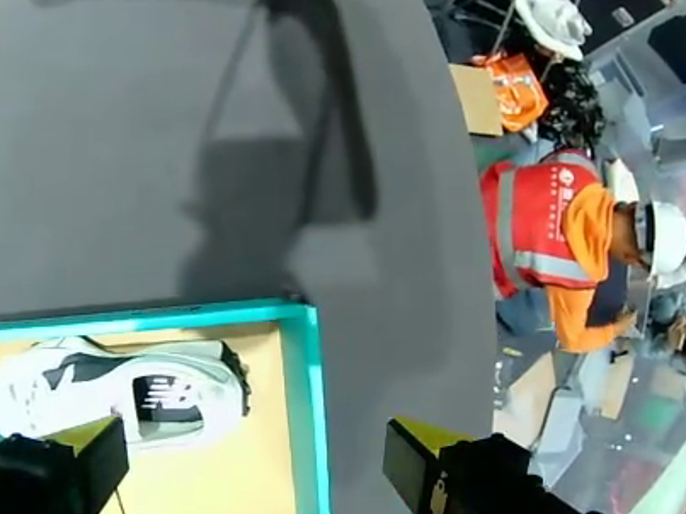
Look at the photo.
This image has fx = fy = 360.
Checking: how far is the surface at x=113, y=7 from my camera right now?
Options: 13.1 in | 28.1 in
13.1 in

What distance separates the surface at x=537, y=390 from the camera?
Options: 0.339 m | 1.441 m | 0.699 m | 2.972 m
1.441 m

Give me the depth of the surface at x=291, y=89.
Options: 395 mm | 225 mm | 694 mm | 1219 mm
395 mm

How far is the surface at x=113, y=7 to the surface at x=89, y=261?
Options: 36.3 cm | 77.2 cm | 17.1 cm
36.3 cm

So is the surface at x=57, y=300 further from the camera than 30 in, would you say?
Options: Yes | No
No

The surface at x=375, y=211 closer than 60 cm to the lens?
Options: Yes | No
Yes

